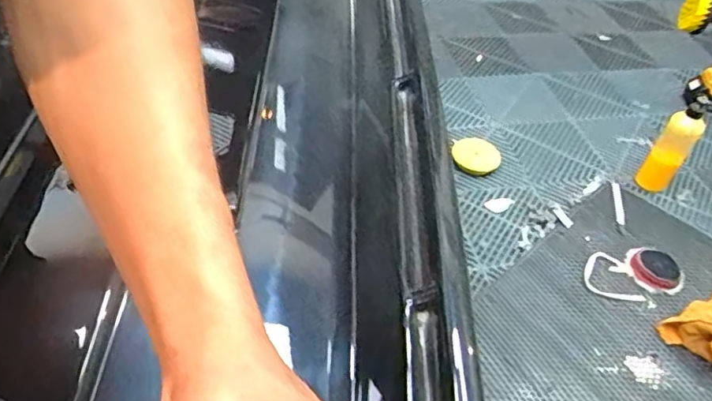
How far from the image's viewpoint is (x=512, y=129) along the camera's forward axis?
1339mm

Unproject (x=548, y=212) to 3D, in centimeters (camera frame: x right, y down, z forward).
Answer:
(37.5, 2.5, 113.8)

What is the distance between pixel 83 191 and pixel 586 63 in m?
1.603

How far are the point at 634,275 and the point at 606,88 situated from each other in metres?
0.651

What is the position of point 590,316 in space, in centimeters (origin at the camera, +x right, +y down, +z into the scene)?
(39.6, 19.6, 97.7)

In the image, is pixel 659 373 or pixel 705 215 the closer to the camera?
pixel 659 373

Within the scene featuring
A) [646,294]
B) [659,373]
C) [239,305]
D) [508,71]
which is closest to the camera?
[239,305]

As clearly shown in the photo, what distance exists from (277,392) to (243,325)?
0.029 meters

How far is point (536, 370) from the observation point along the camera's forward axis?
2.896 feet

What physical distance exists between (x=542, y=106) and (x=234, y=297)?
1.360m

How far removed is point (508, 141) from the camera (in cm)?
131.4

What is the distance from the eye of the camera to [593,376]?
0.885m

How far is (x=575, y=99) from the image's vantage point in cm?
148.6

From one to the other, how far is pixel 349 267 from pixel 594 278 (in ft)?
2.228

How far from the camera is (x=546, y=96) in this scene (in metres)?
1.476

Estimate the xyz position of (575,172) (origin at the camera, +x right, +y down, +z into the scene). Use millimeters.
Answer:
(472, -59, 1264)

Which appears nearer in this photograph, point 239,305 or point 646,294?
point 239,305

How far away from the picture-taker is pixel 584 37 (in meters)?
1.678

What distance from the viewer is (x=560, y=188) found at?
1201mm

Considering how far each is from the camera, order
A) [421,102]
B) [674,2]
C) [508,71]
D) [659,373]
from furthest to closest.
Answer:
[674,2] → [508,71] → [659,373] → [421,102]

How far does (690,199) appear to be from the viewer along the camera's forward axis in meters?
1.225

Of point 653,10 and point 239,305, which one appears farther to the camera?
point 653,10

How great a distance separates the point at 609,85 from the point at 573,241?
60.8 cm
